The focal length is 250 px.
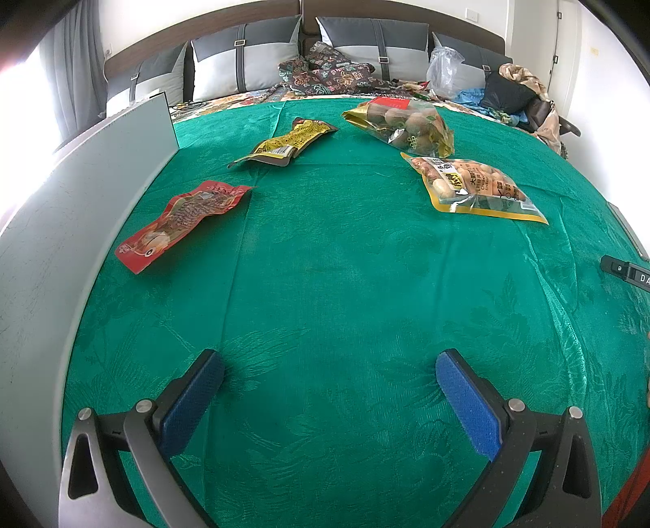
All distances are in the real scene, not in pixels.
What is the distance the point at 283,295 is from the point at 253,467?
0.092 m

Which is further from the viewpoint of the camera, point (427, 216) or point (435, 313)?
point (427, 216)

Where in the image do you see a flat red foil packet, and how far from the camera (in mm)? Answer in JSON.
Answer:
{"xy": [183, 223], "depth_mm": 158}

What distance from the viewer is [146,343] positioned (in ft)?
0.380

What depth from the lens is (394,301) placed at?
0.443 ft

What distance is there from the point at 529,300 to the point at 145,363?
0.247 metres

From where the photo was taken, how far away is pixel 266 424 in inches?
3.76

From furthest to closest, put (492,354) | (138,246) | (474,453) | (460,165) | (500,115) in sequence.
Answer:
(500,115) > (460,165) > (138,246) > (492,354) > (474,453)

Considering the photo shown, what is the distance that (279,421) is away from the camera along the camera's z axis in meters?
0.097

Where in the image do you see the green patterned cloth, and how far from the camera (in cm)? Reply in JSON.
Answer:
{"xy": [325, 284], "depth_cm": 14.2}

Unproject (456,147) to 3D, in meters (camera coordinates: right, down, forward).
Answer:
(0.182, -0.189, 0.286)

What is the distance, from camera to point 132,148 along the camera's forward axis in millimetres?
195

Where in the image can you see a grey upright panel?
(81,195)

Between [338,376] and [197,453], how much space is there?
0.260 ft

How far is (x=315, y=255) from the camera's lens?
0.155m

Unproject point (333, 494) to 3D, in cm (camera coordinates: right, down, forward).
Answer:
(0.2, 9.0, 7.6)

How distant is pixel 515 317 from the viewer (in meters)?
0.126

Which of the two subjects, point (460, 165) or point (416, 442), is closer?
point (416, 442)

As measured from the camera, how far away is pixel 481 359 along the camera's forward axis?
111mm

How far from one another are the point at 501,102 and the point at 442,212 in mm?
1283
